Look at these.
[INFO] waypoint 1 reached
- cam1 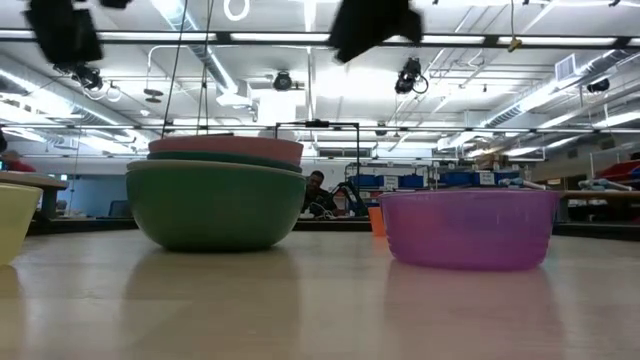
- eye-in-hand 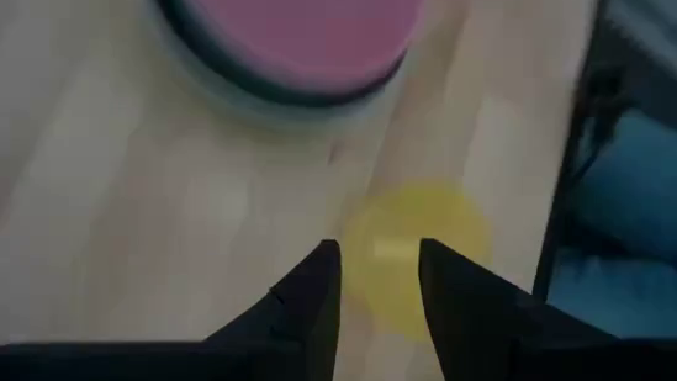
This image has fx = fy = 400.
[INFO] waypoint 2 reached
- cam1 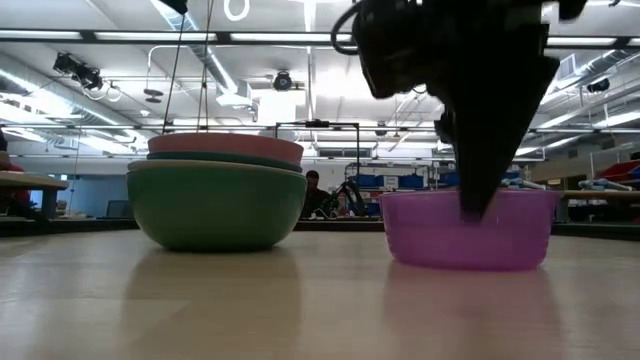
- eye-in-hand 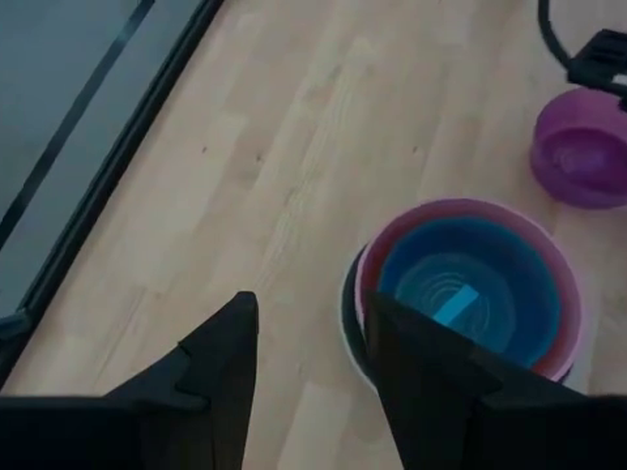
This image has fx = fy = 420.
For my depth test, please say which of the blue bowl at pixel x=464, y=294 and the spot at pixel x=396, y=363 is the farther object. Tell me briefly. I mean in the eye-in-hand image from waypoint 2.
The blue bowl at pixel x=464, y=294 is more distant.
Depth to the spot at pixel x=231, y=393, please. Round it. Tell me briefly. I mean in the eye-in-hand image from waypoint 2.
Its depth is about 3 inches.
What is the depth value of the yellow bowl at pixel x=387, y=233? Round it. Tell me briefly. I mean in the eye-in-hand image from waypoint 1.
That's 13 inches.
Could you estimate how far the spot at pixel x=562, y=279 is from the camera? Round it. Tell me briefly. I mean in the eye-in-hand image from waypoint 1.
About 17 inches.
